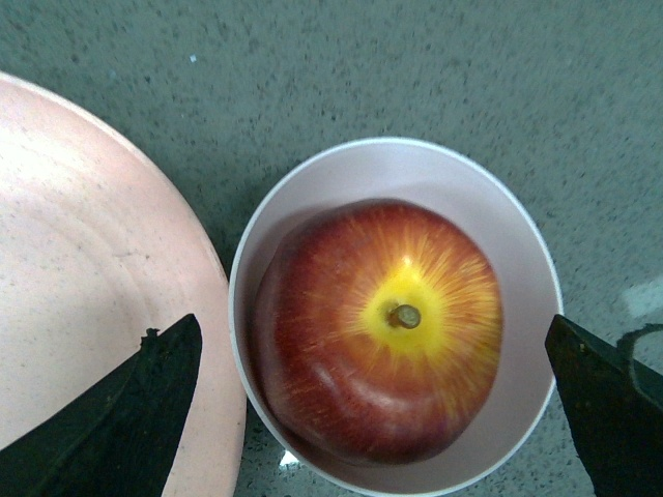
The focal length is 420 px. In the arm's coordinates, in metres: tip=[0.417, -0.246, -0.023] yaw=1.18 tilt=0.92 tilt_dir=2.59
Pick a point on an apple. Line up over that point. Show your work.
Apple: pixel (376, 339)
Spot straight below the gripper: (368, 332)
Offset right in the image ≈ 0.002 m
Offset up in the image ≈ -0.001 m
Image right, in the arm's axes = (cos(yaw), sin(yaw)) = (cos(1.18), sin(1.18)) = (0.381, 0.925)
Image up, in the arm's axes = (-sin(yaw), cos(yaw)) = (-0.925, 0.381)
Move = offset right × image right + offset up × image up = 0.002 × (0.381, 0.925) + (-0.001) × (-0.925, 0.381) = (0.002, 0.001) m
Target = tip + move = (0.417, -0.246) + (0.002, 0.001) = (0.419, -0.245) m
Distance to move = √(0.002² + 0.001²) = 0.002 m
Lined up before moving (within 0.02 m)? 0.002 < 0.02, so yes
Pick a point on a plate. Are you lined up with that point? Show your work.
Plate: pixel (109, 258)
Spot straight below the gripper: (368, 332)
Offset right in the image ≈ -0.082 m
Offset up in the image ≈ 0.033 m
Image right, in the arm's axes = (cos(yaw), sin(yaw)) = (cos(1.18), sin(1.18)) = (0.381, 0.925)
Image up, in the arm's axes = (-sin(yaw), cos(yaw)) = (-0.925, 0.381)
Move = offset right × image right + offset up × image up = -0.082 × (0.381, 0.925) + 0.033 × (-0.925, 0.381) = (-0.062, -0.063) m
Target = tip + move = (0.417, -0.246) + (-0.062, -0.063) = (0.355, -0.309) m
Distance to move = √((-0.062)² + (-0.063)²) = 0.088 m
Lined up (within 0.02 m)? 0.088 ≥ 0.02, so no
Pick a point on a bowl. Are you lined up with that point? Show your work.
Bowl: pixel (422, 173)
Spot straight below the gripper: (368, 332)
Offset right in the image ≈ 0.026 m
Offset up in the image ≈ 0.060 m
Image right, in the arm's axes = (cos(yaw), sin(yaw)) = (cos(1.18), sin(1.18)) = (0.381, 0.925)
Image up, in the arm's axes = (-sin(yaw), cos(yaw)) = (-0.925, 0.381)
Move = offset right × image right + offset up × image up = 0.026 × (0.381, 0.925) + 0.060 × (-0.925, 0.381) = (-0.046, 0.047) m
Target = tip + move = (0.417, -0.246) + (-0.046, 0.047) = (0.371, -0.199) m
Distance to move = √((-0.046)² + 0.047²) = 0.066 m
Lined up (within 0.02 m)? 0.066 ≥ 0.02, so no
